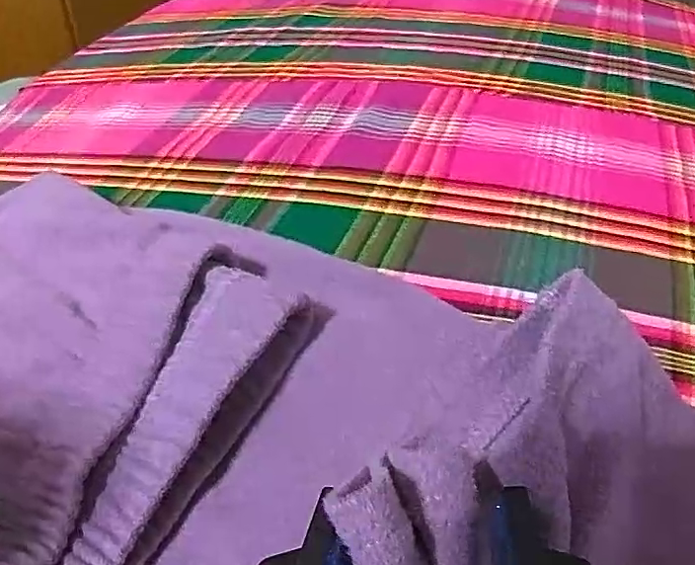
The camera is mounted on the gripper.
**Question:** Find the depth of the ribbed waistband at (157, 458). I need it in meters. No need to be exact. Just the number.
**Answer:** 0.16

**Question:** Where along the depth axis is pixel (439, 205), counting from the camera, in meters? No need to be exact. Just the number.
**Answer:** 0.27

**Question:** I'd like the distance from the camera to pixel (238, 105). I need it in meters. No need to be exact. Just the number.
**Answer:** 0.37

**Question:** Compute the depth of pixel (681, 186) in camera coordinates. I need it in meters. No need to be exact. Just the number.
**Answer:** 0.27

